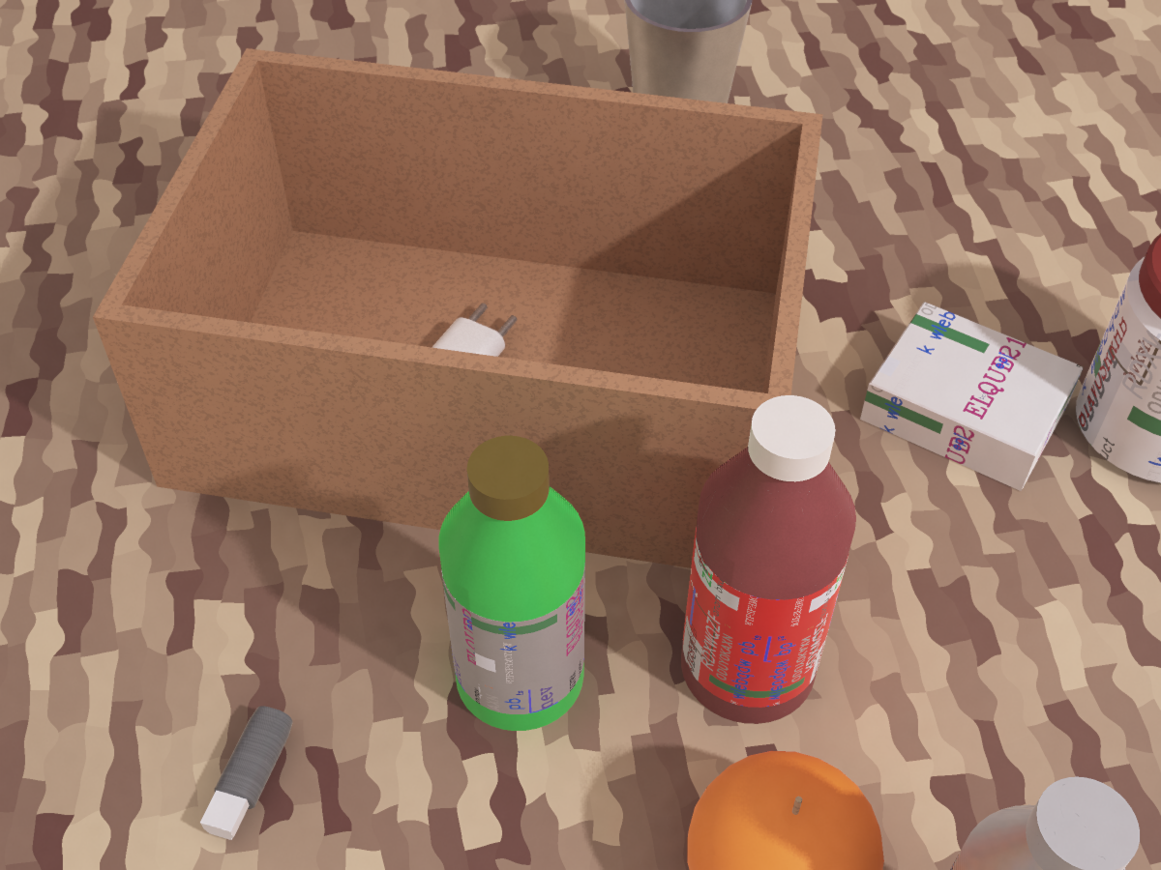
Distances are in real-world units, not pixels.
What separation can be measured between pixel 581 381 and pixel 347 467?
0.449ft

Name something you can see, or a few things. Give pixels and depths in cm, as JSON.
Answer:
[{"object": "bottle", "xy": [767, 566], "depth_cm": 51.6}, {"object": "box", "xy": [970, 394], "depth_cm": 69.0}]

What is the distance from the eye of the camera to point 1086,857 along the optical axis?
15.93 inches

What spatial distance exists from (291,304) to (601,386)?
26.3cm

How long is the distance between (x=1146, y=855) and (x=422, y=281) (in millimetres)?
464

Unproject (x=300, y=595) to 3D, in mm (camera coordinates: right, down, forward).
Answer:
(-131, 75, 647)

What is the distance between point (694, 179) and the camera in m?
0.72

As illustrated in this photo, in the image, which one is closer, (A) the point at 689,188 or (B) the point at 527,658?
(B) the point at 527,658

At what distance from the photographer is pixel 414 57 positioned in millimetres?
919

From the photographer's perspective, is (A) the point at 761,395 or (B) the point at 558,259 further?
(B) the point at 558,259

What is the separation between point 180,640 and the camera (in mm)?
631

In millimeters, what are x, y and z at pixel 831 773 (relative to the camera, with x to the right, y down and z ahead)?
(95, 129, 524)

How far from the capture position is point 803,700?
2.002 feet

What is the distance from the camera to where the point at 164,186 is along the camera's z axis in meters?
0.83

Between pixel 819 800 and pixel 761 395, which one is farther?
pixel 761 395

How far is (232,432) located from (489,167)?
207 millimetres

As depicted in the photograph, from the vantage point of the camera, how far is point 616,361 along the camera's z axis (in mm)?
740

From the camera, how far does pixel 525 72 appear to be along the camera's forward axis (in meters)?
0.91
